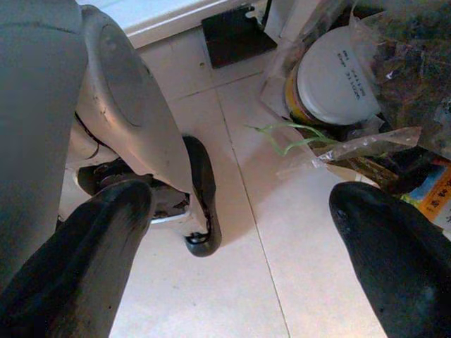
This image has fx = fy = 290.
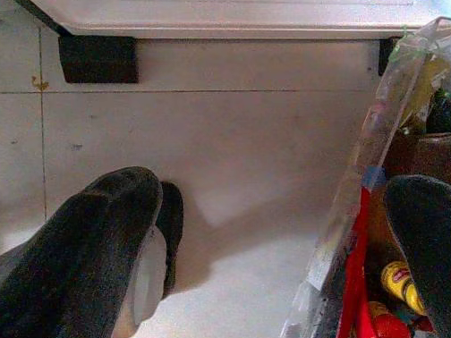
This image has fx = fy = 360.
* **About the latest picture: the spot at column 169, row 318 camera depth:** 65.6 centimeters
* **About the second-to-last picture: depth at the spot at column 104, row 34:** 17.2 centimeters
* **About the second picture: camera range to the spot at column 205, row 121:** 62.6 centimeters
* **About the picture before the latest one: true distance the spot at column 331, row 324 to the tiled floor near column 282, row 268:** 13.7 centimeters
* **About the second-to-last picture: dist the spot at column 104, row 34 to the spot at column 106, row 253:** 15.1 centimeters
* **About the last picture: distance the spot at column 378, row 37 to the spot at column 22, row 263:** 66.7 centimeters
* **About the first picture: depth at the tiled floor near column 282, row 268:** 53.0 centimeters
